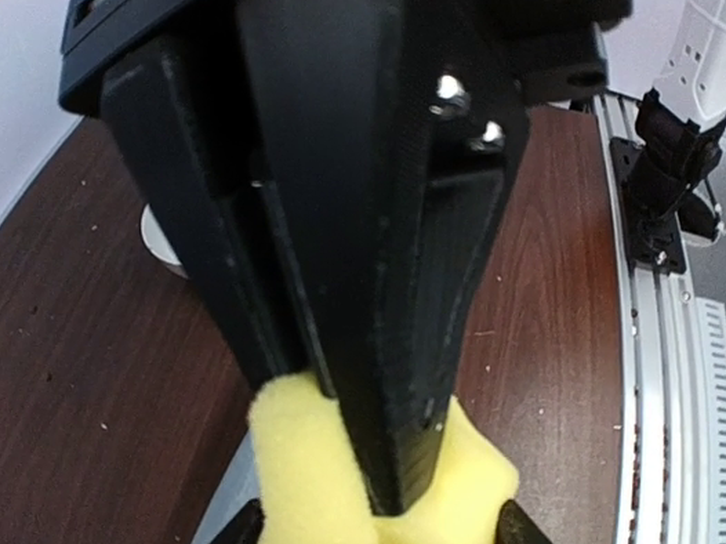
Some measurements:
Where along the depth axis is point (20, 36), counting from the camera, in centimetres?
44.3 cm
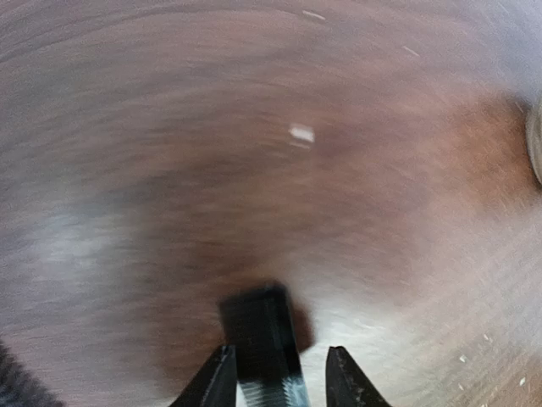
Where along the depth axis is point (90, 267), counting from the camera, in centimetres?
8.2 cm
